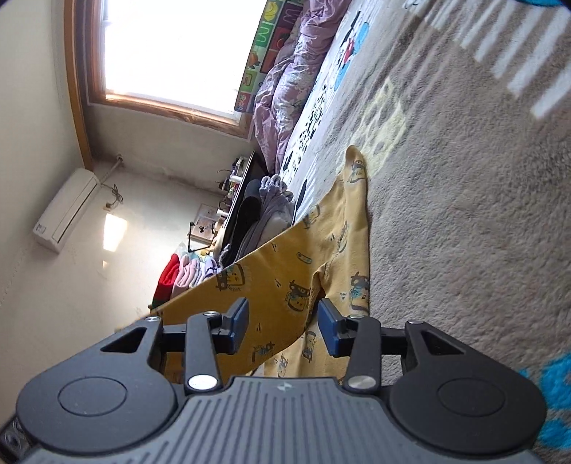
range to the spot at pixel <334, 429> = 4 cm
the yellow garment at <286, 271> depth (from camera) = 26 cm
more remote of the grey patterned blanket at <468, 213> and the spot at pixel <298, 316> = the spot at pixel <298, 316>
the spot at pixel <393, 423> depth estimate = 4 cm
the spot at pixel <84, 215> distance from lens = 204 cm
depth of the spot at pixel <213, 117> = 195 cm
